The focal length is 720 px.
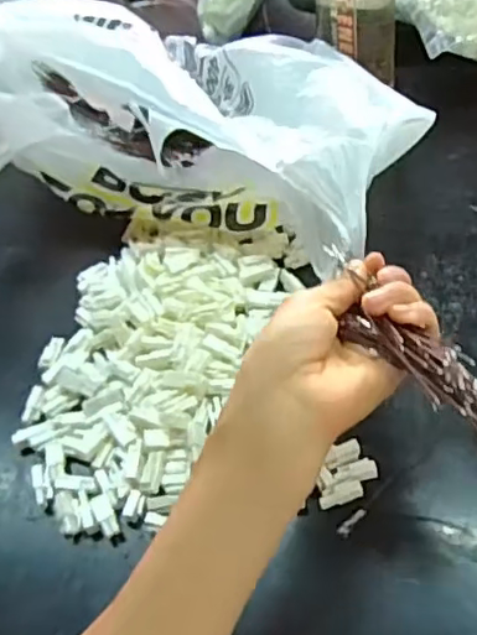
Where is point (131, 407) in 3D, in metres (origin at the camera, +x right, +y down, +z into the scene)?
(-0.065, 0.056, 0.469)

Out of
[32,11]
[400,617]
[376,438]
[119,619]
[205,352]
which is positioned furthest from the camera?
[32,11]

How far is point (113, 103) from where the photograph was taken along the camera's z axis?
20.00 inches

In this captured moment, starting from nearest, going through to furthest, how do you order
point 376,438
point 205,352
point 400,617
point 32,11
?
point 400,617, point 376,438, point 205,352, point 32,11

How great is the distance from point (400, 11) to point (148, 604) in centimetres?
51.7

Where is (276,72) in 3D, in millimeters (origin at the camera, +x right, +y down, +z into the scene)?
(29, -186, 537)

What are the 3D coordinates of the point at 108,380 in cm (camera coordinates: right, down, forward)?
(-8.4, 4.1, 49.2)

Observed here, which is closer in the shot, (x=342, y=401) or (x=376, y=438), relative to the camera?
(x=342, y=401)

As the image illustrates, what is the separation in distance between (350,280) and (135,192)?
0.26 m

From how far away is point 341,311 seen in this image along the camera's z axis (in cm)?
37.3

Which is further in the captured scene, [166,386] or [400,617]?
[166,386]

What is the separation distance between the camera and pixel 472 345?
47.5cm

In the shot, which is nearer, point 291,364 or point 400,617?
point 291,364

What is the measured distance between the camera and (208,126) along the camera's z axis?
1.646 feet

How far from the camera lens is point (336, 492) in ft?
1.38

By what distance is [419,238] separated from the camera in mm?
554

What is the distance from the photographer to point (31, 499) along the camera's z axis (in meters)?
0.46

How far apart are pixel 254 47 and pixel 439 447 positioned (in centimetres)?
35.1

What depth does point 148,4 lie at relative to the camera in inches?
33.23

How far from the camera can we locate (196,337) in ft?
1.60

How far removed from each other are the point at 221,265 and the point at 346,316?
17.5cm

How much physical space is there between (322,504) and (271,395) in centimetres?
12.4

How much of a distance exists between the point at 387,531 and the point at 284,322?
149mm
